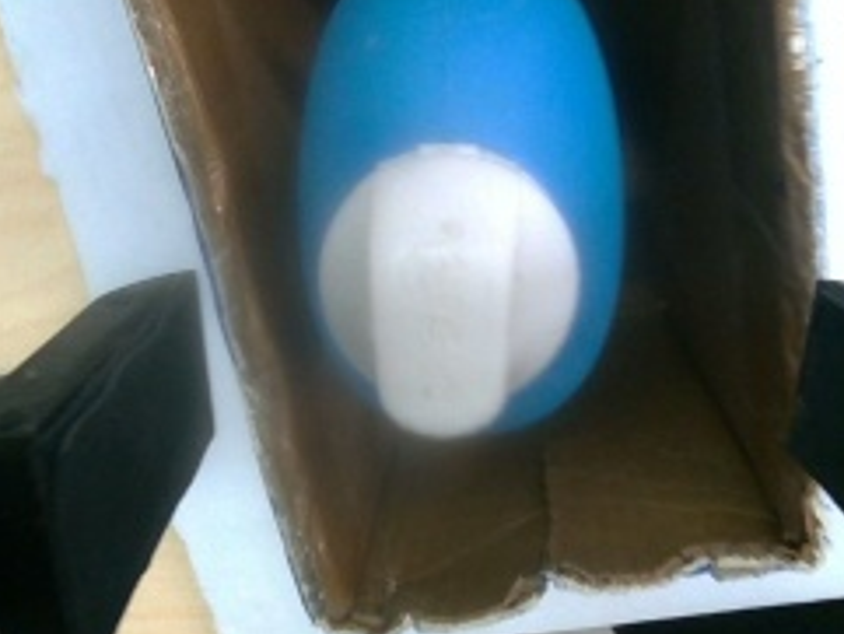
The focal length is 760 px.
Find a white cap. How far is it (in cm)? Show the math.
Location: (446, 292)
Edges: (353, 189), (536, 372)
Size in pixels = √((536 - 353)² + (372 - 189)²) = 259 px
True size ≈ 3.2 cm
Depth = focal length × true size / size in pixels = 760 × 3.2 / 259 = 9.4 cm
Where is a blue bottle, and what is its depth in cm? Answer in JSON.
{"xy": [467, 169], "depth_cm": 9.0}
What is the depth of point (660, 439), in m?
0.181
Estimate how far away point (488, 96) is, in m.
0.102
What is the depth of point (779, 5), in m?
0.109
